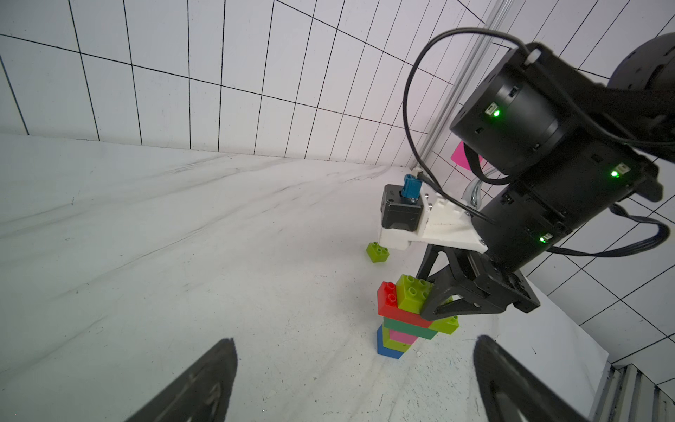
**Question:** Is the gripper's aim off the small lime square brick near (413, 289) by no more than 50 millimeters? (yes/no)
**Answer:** No.

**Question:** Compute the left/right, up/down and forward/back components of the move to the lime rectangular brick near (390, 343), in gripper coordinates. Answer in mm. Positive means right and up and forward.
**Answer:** [+51, -183, +132]

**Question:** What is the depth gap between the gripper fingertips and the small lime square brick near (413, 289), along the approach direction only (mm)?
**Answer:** 134

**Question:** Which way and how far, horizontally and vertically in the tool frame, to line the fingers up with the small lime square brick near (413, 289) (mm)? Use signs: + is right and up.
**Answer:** [+70, -100]

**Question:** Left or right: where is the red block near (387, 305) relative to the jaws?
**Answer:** right

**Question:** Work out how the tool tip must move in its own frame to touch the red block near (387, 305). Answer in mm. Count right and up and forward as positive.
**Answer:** [+42, -115, +126]

